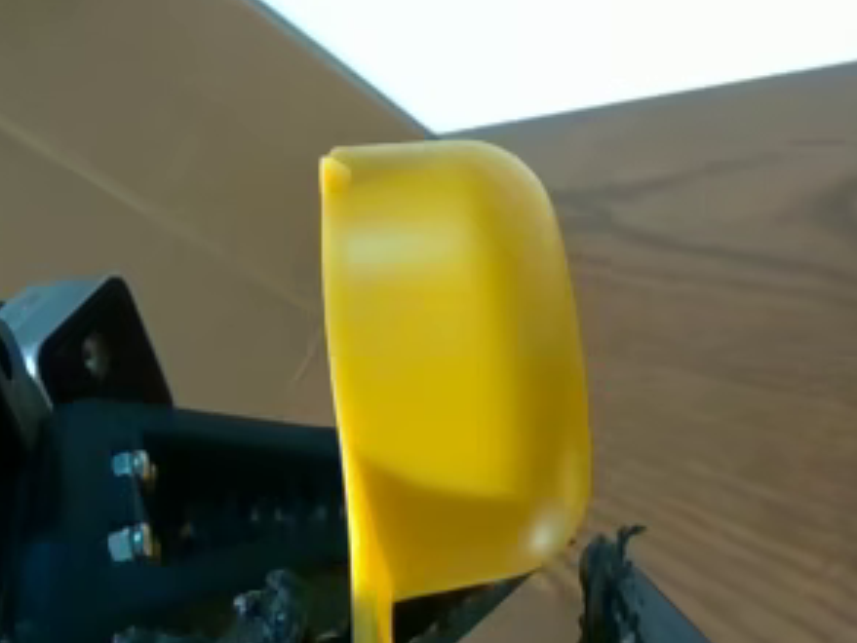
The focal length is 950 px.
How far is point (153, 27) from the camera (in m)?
0.831
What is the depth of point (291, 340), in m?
0.916
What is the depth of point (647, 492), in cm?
50.6
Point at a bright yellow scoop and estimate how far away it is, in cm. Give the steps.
Location: (454, 331)
Endpoints: (349, 498), (588, 482)
Apparent span = sqrt((588 - 349)^2 + (498 - 482)^2) = 240 px
Actual span: about 2.6 cm
Distance = focal length * actual span / apparent span = 950 * 2.6 / 240 = 10.3 cm
